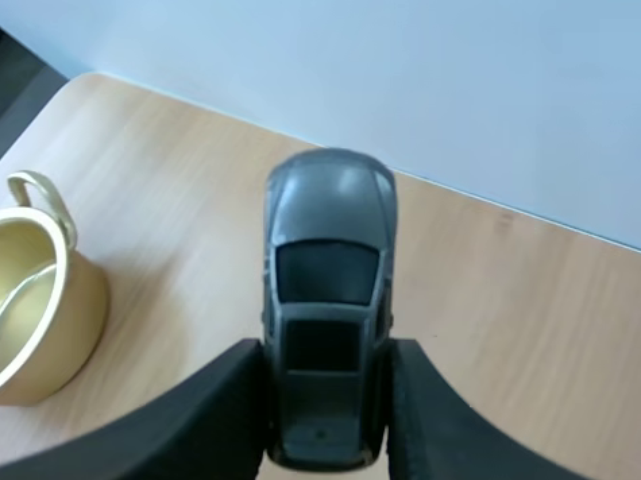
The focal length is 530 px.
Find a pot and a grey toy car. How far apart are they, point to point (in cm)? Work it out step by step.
Pot: pixel (6, 308), depth ≈ 45.5 cm
Grey toy car: pixel (328, 294), depth ≈ 9.8 cm
Gap in the image plane ≈ 33.0 cm
Depth gap = 45.5 - 9.8 = 35.7 cm
Total distance = sqrt(gap in the image plane^2 + depth gap^2) = sqrt(33.0^2 + 35.7^2) = 48.6 cm
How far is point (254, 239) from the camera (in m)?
0.417
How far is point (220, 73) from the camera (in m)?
0.399
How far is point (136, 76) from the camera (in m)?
0.510
